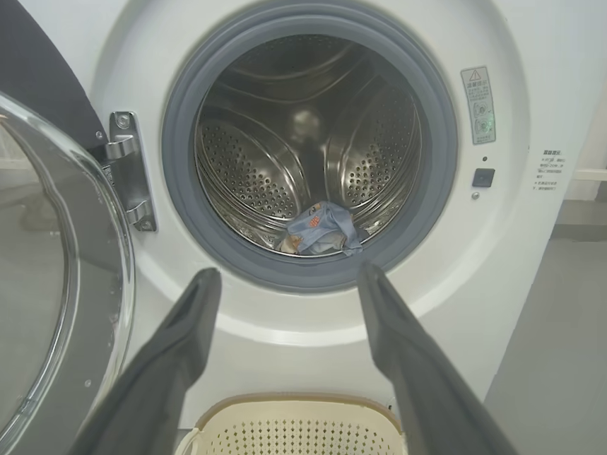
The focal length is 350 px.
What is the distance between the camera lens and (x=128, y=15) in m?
0.326

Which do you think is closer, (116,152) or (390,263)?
(116,152)

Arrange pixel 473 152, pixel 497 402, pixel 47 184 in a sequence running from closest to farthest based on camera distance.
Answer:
pixel 47 184 < pixel 473 152 < pixel 497 402

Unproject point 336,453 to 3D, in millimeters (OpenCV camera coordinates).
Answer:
(51, 359, 559)

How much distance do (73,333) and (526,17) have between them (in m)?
0.519

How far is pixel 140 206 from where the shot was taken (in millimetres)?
409

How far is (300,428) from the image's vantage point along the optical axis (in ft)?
1.800

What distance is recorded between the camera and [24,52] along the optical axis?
24.6cm

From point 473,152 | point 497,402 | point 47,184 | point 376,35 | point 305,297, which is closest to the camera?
point 47,184

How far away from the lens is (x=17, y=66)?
24.1 centimetres

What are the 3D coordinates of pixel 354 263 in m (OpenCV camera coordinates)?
(0.069, 0.049, 0.480)

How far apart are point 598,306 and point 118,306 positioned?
117.5cm

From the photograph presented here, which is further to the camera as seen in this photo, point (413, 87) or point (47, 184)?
point (413, 87)

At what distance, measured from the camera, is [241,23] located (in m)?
0.341

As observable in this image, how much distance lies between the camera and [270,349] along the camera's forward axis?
19.99 inches

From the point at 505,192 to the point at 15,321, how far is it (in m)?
0.512

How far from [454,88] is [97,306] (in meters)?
0.413

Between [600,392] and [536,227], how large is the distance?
0.542m

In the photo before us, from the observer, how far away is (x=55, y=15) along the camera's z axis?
316mm

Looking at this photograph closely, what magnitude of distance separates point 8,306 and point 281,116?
0.566 m

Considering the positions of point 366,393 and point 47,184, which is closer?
point 47,184

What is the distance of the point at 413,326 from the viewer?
8.1 cm

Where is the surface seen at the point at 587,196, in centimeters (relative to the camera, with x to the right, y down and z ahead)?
(112.5, -12.4, 135.4)
